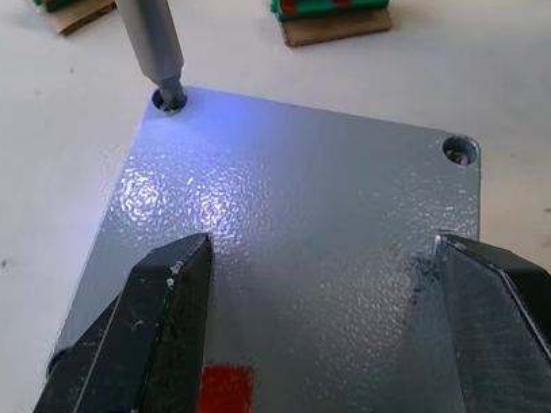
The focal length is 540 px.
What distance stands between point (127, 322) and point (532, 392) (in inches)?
2.00

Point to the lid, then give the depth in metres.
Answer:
(299, 251), 0.102 metres

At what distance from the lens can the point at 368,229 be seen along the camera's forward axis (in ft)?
0.34

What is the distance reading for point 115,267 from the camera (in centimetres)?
10.1

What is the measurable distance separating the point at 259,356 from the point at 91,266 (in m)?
0.04

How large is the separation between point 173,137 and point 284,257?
0.123ft

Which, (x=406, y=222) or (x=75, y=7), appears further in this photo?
(x=75, y=7)

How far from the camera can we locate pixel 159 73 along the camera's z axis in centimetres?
11.1

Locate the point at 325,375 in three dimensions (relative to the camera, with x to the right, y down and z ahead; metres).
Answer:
(0.009, 0.030, 0.094)

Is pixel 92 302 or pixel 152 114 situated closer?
pixel 92 302

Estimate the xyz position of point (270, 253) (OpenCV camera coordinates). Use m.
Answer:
(-0.001, 0.009, 0.101)

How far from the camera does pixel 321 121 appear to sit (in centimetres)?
11.8

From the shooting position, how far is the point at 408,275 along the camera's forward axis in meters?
0.10

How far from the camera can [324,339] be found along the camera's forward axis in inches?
3.63

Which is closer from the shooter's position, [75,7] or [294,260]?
[294,260]

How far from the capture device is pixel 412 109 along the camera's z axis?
196mm

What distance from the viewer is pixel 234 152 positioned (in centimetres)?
11.4
